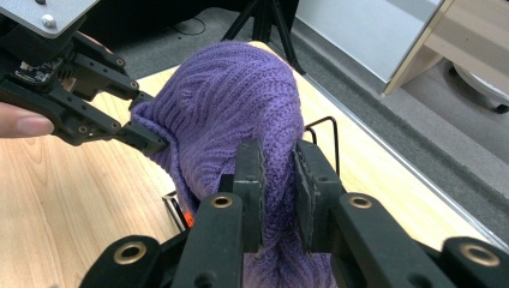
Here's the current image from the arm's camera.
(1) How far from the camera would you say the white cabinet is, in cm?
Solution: About 129.3 cm
